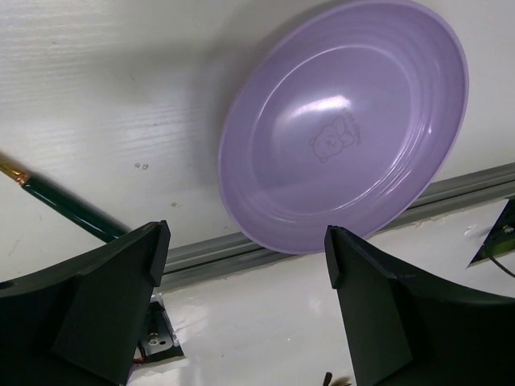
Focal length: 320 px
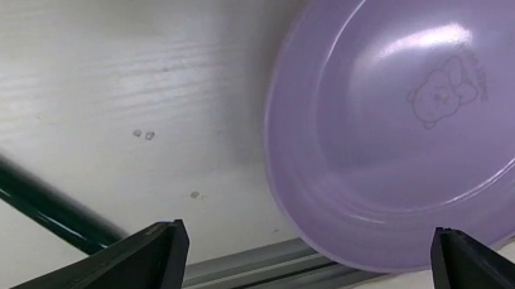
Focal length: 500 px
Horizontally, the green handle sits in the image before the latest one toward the left.
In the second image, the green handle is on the left.
